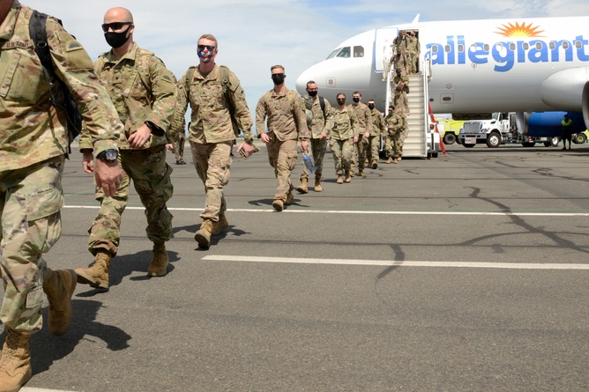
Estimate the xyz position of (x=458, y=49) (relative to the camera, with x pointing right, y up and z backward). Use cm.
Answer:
(567, 507, -2263)

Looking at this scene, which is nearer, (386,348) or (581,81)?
(386,348)

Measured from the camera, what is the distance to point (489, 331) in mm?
3713

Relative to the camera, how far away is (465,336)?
3637 mm

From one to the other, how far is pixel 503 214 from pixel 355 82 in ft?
50.1

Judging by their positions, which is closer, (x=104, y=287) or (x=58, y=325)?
(x=58, y=325)

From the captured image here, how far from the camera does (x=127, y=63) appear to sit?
16.5ft

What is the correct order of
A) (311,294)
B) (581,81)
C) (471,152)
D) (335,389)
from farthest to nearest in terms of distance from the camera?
(471,152) → (581,81) → (311,294) → (335,389)

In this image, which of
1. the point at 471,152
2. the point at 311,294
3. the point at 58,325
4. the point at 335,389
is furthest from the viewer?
the point at 471,152

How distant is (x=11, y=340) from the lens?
300 centimetres

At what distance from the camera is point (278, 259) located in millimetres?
5643

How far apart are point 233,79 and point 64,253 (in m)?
2.44

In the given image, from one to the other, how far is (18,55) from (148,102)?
205 centimetres

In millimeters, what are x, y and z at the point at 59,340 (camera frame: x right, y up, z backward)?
(-1311, -807, -3584)

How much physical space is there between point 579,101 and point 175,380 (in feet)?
73.2

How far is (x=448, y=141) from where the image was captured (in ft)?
134

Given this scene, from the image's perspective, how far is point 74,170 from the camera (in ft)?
57.0

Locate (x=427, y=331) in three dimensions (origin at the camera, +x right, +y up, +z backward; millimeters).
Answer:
(735, -753, -3708)

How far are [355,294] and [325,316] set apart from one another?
0.54 metres

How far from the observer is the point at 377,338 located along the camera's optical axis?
3.59 meters

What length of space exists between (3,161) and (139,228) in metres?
4.28

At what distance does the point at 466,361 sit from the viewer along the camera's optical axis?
3.26 m

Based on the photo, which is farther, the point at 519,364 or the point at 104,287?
the point at 104,287
